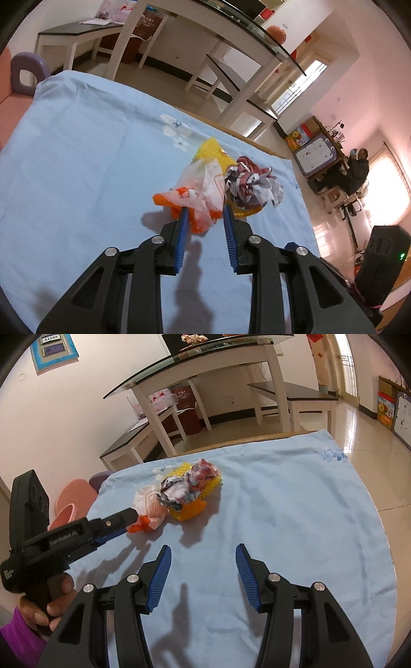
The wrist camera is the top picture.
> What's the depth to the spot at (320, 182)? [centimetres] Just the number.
223
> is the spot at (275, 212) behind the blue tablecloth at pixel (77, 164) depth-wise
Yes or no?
yes
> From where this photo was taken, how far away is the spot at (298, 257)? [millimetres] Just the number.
60
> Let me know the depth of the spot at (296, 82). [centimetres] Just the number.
259
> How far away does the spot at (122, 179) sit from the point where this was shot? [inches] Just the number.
5
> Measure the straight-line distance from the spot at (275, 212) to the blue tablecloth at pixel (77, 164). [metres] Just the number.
0.28
